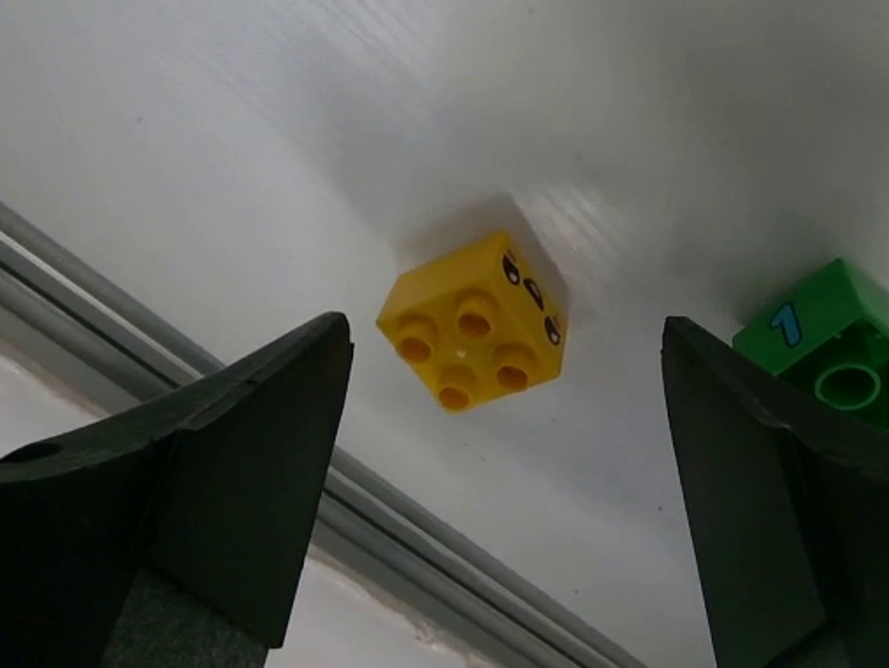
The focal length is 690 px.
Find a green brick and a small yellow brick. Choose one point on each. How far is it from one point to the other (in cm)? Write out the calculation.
Green brick: pixel (837, 338), depth ≈ 14.1 cm
Small yellow brick: pixel (469, 317), depth ≈ 15.0 cm
Difference in the image plane ≈ 7.6 cm
Depth difference = 15.0 − 14.1 = 0.9 cm
Total distance = √(difference in the image plane² + depth difference²) = √(7.6² + 0.9²) = 7.7 cm
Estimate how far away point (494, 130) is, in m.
0.147
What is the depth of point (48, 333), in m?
0.199
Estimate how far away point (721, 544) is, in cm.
10.0
